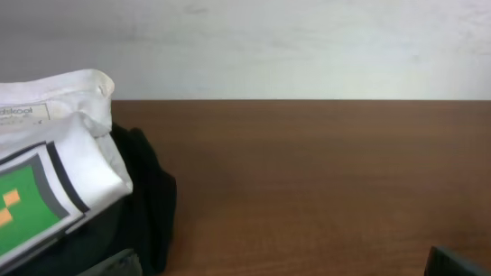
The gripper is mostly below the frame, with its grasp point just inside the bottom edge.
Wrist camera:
The fingertips would draw even with the navy garment seen at (151,205) after a forward move of 7.6 inches.
Depth-wise, along the approach, the white T-shirt seen at (51,178) lies in front of the fingers by 4.1 inches.
The navy garment seen at (151,205) lies to the gripper's left.
Seen from the wrist camera, the white T-shirt seen at (51,178) is offset from the fingertips by 6.4 inches to the left.
